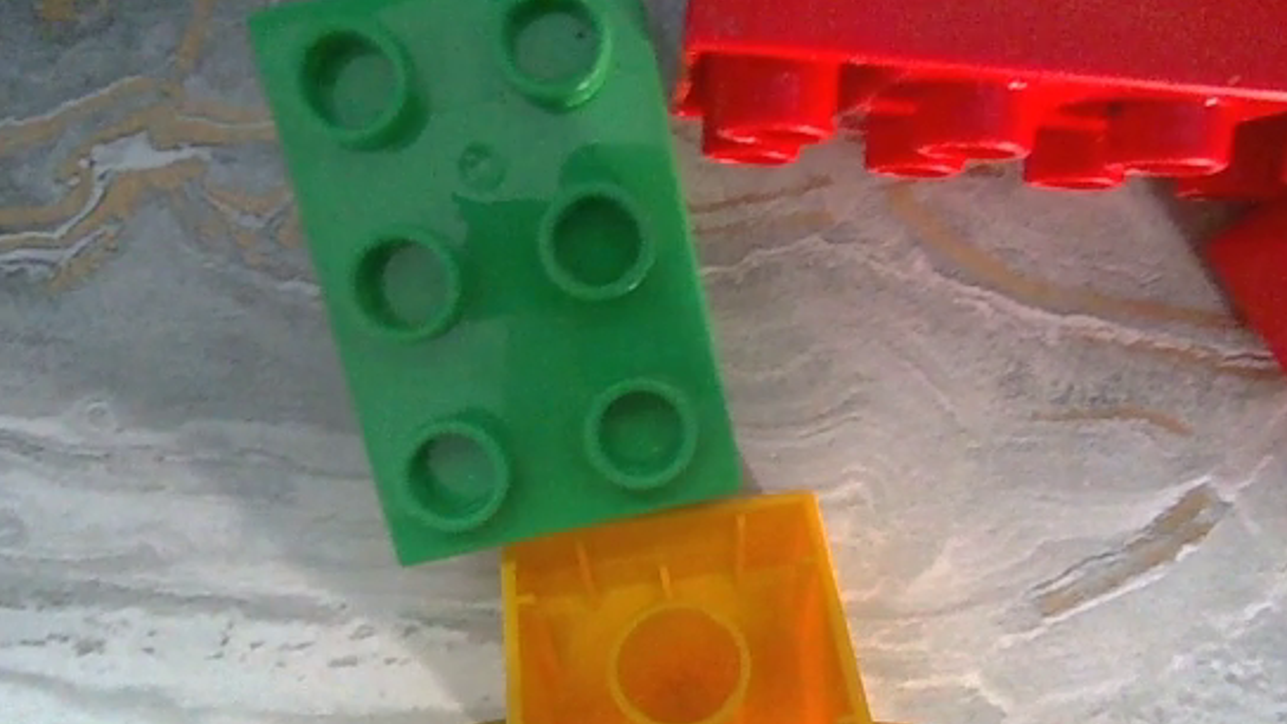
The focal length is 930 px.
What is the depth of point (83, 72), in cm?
9.2
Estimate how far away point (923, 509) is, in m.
0.104
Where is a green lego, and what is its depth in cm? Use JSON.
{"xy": [469, 117], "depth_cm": 7.5}
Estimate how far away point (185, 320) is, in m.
0.096
